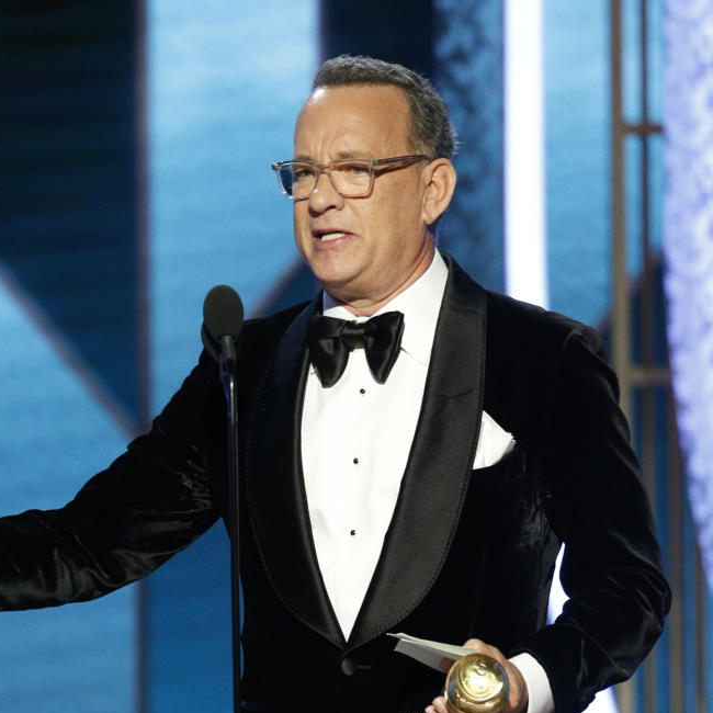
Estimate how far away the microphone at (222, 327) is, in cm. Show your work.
Opposite edges: (221, 284), (217, 362)
Actual size parallel to the image plane ≈ 7.5 cm
Size in pixels = √((221 - 217)² + (362 - 284)²) = 78 px
Focal length ≈ 14260 px
Depth = focal length × actual size / size in pixels = 14260 × 7.5 / 78 = 1371.2 cm
